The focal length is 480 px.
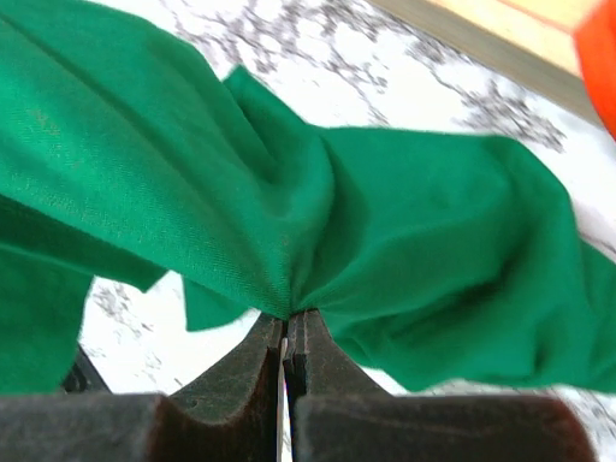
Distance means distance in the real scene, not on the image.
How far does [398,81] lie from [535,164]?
0.365 feet

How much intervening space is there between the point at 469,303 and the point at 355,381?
0.200 metres

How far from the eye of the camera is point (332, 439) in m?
0.032

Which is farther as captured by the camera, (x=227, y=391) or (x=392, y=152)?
(x=392, y=152)

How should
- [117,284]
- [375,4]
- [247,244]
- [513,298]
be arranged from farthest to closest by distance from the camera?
[117,284]
[375,4]
[513,298]
[247,244]

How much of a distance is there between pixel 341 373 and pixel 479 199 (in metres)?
0.207

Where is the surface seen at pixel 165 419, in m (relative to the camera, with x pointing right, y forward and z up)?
(-0.010, 0.033, -0.013)

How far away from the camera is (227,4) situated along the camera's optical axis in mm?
418

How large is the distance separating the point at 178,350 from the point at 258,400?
0.347 metres

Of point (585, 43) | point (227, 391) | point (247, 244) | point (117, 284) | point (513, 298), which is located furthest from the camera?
point (117, 284)

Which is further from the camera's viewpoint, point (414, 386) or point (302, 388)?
point (414, 386)

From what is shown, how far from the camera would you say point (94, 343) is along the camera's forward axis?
0.451m

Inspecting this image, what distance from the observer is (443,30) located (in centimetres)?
29.9

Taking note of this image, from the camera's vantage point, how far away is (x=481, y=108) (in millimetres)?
300

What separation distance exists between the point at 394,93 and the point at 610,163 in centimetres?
14.1

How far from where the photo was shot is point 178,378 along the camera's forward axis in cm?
39.5

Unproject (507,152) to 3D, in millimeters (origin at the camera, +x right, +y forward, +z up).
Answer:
(118, 280, 46)

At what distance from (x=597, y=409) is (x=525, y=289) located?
77 millimetres

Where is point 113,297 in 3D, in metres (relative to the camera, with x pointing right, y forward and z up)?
(-0.183, 0.445, -0.063)

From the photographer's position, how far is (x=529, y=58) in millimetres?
249

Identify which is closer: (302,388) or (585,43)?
(302,388)

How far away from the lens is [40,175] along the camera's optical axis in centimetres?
14.1

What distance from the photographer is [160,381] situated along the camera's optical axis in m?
0.404
